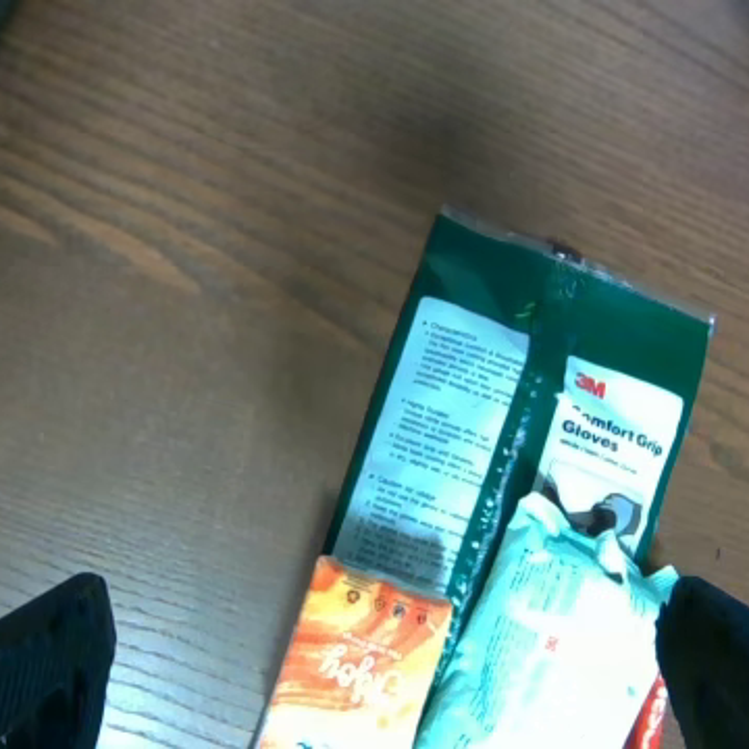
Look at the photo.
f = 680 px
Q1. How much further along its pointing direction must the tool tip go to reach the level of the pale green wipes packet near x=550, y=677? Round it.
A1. Approximately 10 cm.

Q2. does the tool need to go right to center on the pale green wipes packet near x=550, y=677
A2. Yes

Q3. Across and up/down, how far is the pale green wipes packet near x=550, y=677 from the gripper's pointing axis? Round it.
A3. Right 6 cm / down 13 cm.

